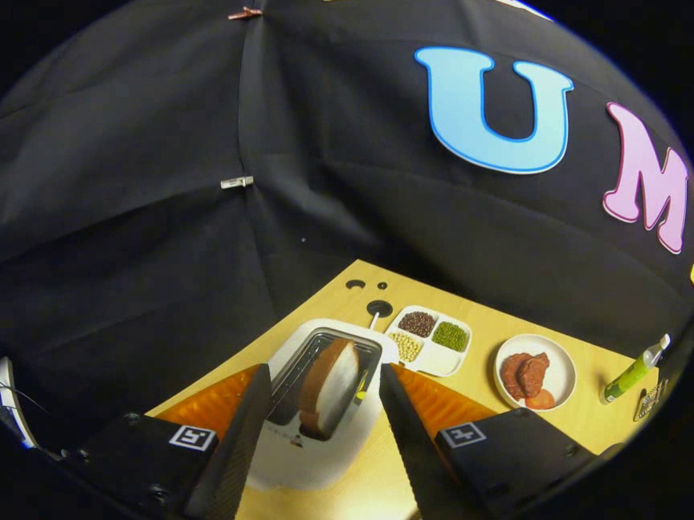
The bread slice at <329, 390> has a depth from the camera of 0.169 m.
The real-world distance between pixel <251, 190> and the bread slice at <329, 390> is approximately 0.656 m.
The distance from the camera to the toaster at <305, 450> comes out to 0.148 m.
The distance from pixel <408, 80> to pixel <373, 111> is 0.119 m.
The estimated depth of pixel <373, 111> from the camera is 0.491 m.
The 3D distance between pixel <187, 123> and the toaster at <305, 450> comes to 0.714 m.
Depth-wise, of pixel <434, 262> and pixel <401, 157>, the nearer is pixel <401, 157>.
